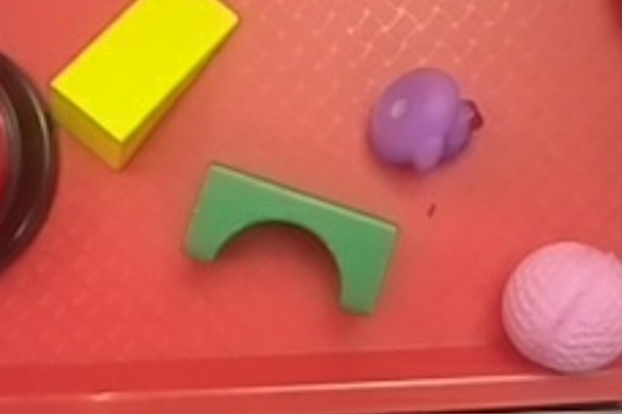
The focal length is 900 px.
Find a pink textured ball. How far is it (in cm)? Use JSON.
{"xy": [571, 303], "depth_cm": 26.9}
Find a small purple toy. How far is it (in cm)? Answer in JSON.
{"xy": [424, 118], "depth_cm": 27.6}
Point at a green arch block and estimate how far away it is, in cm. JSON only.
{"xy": [295, 208], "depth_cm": 27.1}
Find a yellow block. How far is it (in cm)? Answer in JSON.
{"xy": [143, 58], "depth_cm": 28.7}
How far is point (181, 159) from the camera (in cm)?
29.8
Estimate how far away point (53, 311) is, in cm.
29.5
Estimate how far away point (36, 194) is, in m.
0.289
